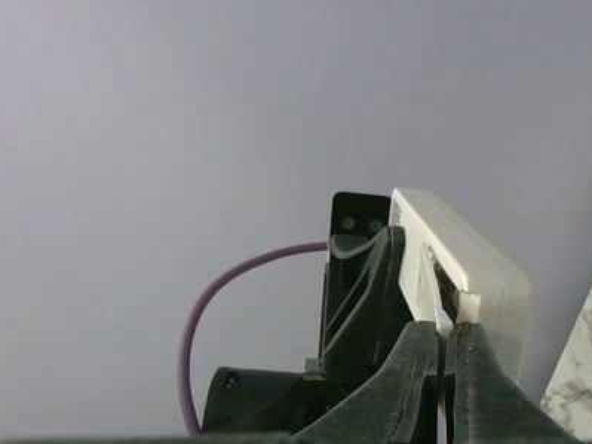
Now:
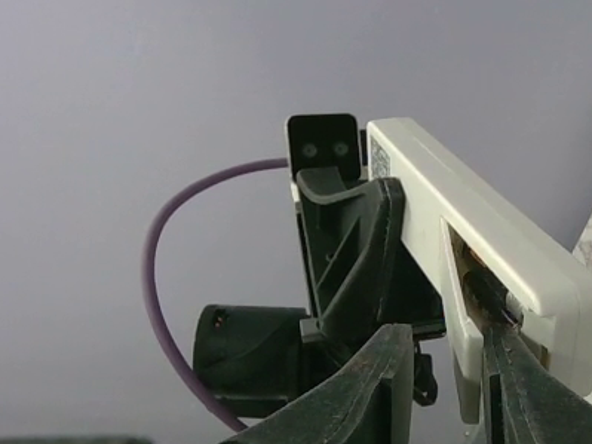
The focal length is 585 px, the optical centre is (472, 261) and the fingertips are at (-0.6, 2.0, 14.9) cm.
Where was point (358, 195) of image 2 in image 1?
[371, 245]
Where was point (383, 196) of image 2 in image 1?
[387, 240]
